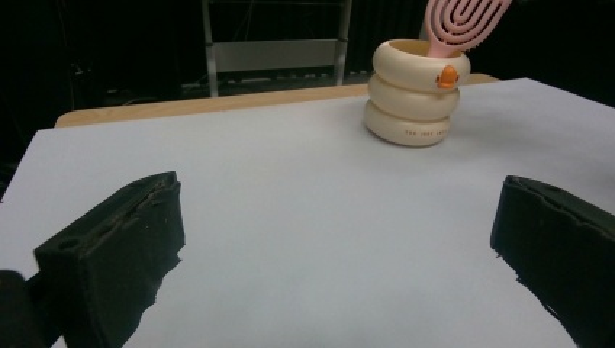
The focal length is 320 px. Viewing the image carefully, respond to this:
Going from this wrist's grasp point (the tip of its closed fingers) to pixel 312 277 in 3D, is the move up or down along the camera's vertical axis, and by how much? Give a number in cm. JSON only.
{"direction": "down", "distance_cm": 6.1}

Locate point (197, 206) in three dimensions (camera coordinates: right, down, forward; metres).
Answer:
(-0.087, 0.026, 0.252)

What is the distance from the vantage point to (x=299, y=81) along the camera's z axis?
2.116 meters

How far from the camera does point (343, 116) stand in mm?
411

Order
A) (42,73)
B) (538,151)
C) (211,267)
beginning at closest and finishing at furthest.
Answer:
(211,267) < (538,151) < (42,73)

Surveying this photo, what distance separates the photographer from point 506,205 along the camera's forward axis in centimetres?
8.5

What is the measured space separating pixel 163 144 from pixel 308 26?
1812 mm

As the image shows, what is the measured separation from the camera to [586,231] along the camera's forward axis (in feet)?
0.210

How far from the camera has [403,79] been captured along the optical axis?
315 mm

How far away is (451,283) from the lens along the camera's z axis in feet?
0.685

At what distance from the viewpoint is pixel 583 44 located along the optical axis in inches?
32.30

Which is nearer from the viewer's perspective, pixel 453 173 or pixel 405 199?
pixel 405 199

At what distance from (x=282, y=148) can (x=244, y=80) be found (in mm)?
1952

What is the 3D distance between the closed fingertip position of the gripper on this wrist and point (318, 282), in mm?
110

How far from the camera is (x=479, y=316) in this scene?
0.623 feet

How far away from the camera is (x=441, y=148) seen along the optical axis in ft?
1.178

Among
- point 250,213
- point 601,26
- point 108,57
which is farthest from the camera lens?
point 108,57

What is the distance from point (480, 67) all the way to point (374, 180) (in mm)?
1126

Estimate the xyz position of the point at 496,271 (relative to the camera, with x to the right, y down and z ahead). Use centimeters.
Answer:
(13.4, 6.9, 21.9)

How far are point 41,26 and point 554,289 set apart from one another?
1.434m

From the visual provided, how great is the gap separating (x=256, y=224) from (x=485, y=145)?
29.4cm

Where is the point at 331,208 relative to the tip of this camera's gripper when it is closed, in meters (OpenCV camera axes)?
(0.010, 0.022, 0.150)

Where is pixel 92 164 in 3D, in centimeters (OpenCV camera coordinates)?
(-19.7, -0.9, 28.8)

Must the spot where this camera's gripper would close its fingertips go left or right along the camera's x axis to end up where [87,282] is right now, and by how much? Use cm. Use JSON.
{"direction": "left", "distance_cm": 4.9}

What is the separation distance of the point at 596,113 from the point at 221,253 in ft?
1.964

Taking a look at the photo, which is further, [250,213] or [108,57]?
[108,57]

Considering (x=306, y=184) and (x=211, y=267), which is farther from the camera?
(x=306, y=184)
